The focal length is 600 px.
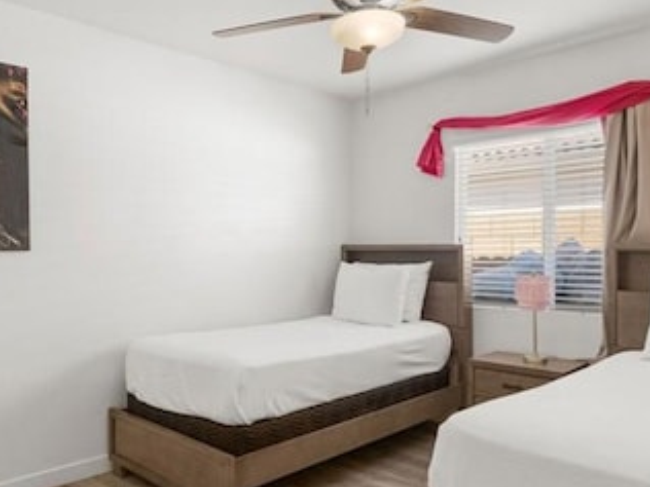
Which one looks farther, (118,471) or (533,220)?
(533,220)

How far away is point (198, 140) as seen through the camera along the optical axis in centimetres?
375

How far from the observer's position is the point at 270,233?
4.24 m

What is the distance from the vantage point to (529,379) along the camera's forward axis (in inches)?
130

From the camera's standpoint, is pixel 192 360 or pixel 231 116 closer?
pixel 192 360

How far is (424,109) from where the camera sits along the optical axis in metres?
4.46

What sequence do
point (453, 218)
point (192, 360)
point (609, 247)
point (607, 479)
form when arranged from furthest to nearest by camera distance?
1. point (453, 218)
2. point (609, 247)
3. point (192, 360)
4. point (607, 479)

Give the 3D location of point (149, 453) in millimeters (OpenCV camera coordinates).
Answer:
(-884, 1049, 2927)

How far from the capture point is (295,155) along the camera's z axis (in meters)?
4.44

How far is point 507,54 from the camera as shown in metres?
3.85

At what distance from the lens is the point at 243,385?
260cm

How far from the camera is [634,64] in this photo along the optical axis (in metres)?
3.49

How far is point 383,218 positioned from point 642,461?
338 cm

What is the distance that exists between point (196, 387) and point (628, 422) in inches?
70.1

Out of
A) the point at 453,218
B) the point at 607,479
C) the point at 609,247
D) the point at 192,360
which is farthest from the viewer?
the point at 453,218

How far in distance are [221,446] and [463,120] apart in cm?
269

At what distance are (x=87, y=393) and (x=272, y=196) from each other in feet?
6.02

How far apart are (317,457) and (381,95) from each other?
290 centimetres

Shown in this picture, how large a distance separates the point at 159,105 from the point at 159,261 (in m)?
0.94

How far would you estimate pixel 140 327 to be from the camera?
3.42m

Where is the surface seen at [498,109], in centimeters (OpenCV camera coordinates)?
(114, -89, 404)

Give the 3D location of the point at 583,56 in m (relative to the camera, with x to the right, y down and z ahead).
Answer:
(1.54, -1.12, 3.69)
